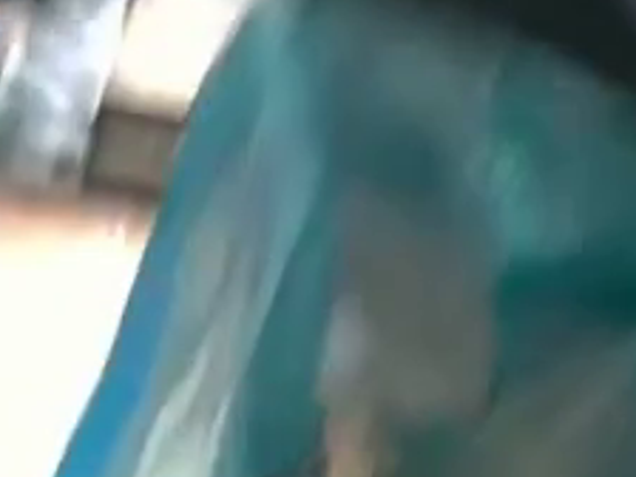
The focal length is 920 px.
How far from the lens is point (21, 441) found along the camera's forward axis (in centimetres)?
39.3

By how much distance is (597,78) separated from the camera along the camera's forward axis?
15.6 centimetres

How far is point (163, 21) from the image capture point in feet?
1.937

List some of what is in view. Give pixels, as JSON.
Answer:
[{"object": "bag", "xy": [501, 327]}]

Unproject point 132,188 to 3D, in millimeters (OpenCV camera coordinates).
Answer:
(-94, -24, 491)

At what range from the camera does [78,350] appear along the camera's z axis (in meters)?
0.429

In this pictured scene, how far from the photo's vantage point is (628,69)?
0.498 feet

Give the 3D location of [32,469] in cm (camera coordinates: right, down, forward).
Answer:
(-11.7, 9.6, 38.5)

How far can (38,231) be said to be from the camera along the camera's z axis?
0.467 metres

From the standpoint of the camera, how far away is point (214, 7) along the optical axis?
619mm

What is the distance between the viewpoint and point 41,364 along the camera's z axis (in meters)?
0.419
